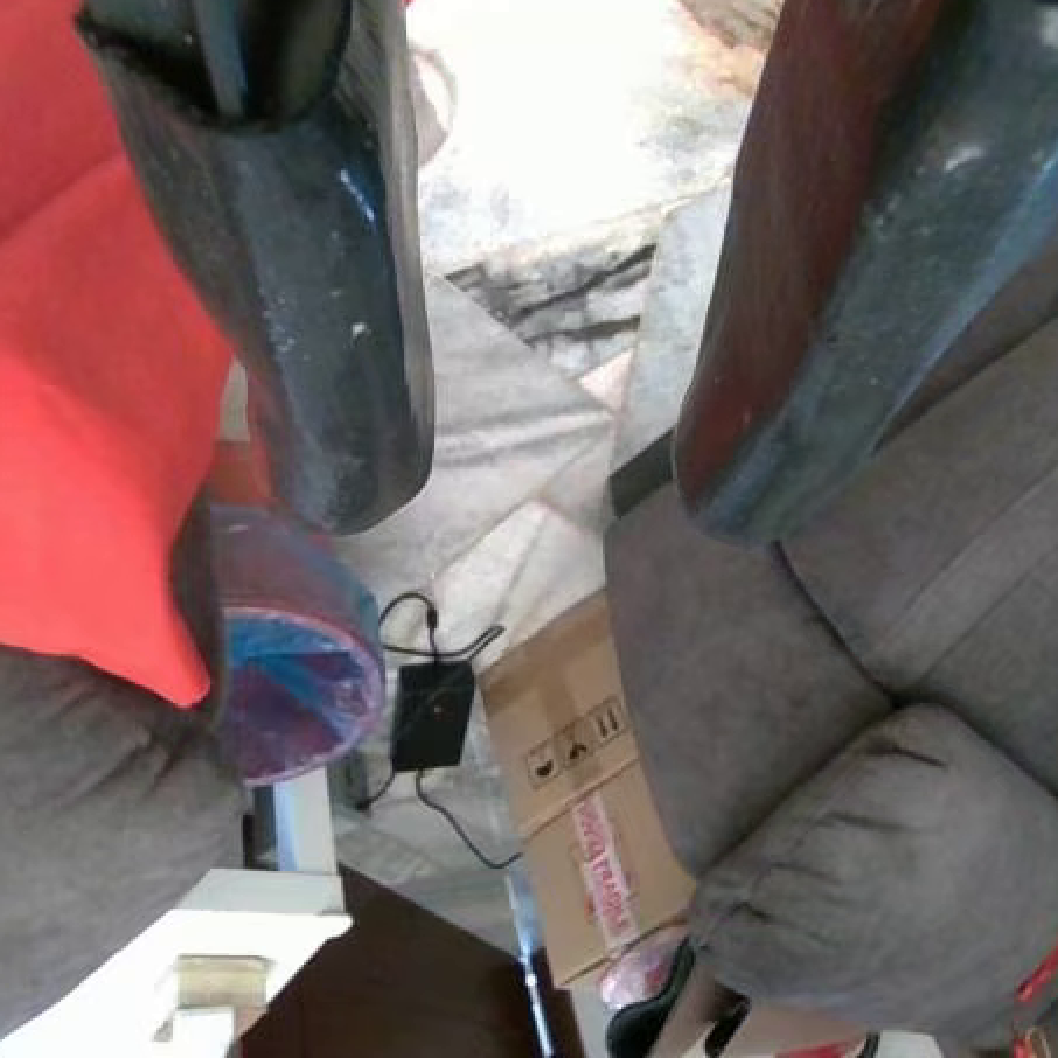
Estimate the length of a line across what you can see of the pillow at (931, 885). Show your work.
True size ≈ 26.7 cm
Edges: (810, 1007), (1035, 782)
Apparent size = √((1035 - 810)² + (1007 - 782)²) = 318 px
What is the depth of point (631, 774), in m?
1.062
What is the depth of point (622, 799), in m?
1.060
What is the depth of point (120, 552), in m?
0.388
